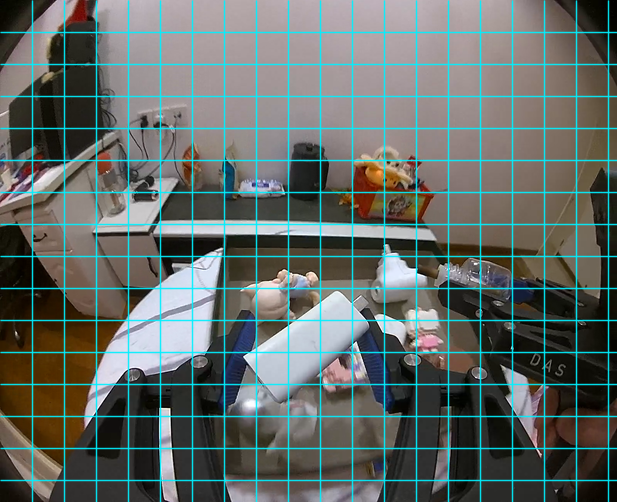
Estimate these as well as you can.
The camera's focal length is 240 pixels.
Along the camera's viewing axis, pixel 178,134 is 84.1 centimetres out.
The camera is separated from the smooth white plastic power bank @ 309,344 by 8.6 centimetres.
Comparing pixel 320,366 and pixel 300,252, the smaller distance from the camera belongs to pixel 320,366.
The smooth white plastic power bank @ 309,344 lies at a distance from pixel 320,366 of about 1.0 centimetres.
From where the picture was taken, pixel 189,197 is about 92.4 centimetres away.
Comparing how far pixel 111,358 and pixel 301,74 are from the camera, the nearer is pixel 111,358.
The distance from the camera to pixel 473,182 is 115.5 centimetres.
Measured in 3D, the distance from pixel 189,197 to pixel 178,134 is 29.2 centimetres.
